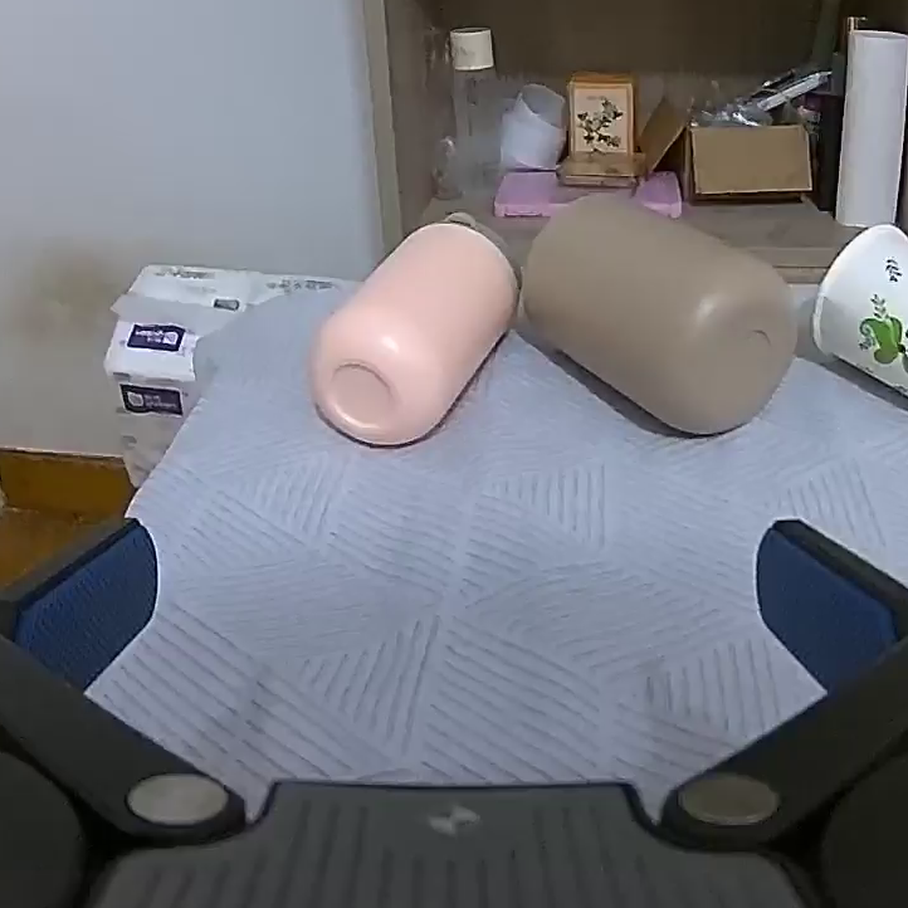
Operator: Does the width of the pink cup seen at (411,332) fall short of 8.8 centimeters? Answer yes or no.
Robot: yes
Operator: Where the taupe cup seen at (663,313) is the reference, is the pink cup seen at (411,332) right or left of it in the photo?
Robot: left
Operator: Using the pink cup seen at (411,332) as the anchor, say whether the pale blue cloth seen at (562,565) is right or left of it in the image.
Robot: right
